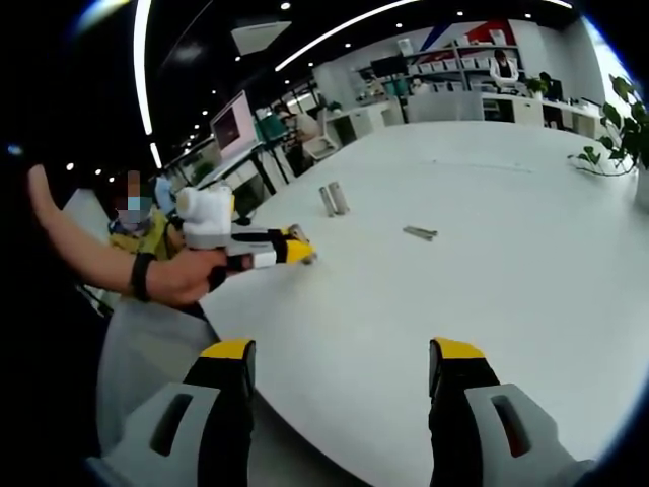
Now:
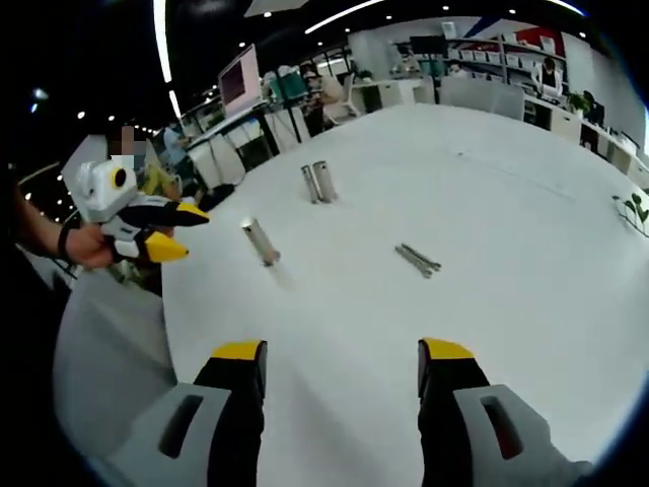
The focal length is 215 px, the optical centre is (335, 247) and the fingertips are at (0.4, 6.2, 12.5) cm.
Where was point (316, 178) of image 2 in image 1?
[332, 196]
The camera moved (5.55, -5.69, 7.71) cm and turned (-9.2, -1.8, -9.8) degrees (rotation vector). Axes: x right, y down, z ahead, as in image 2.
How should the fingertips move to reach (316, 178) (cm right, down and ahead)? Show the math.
In image 1: (332, 196)
Lens distortion: small
With the camera's turn undone = (332, 196) rotated by (9.2, 1.8, 9.8) degrees = (351, 159)
Disparity in x = 351 - 316 = 35 px
Pixels from centre = 351 - 335 = 16 px
Depth = (focal length × move right - pixels from centre × move ahead) / disparity = (215 × 5.55 - 16 × 7.71) / 35 = (1193.25 - 123.36) / 35 = 1069.89 / 35 = 30.6 cm
Right of the camera ≈ -2.8 cm
Down from the camera ≈ -10.3 cm
Offset = (right, down, depth) - fingertips = (-2.8, -10.3, 30.6) - (0.4, 6.2, 12.5) = (-3.2, -16.5, 18.1) cm
If I closed now, would that point be between the fingertips? no
